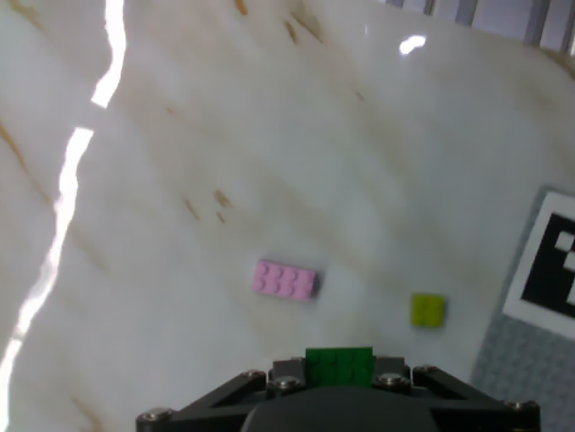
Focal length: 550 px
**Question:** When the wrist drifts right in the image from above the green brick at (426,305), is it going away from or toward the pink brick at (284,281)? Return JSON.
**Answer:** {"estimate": "away from"}

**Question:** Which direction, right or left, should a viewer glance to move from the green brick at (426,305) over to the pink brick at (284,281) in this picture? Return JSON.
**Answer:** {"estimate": "left"}

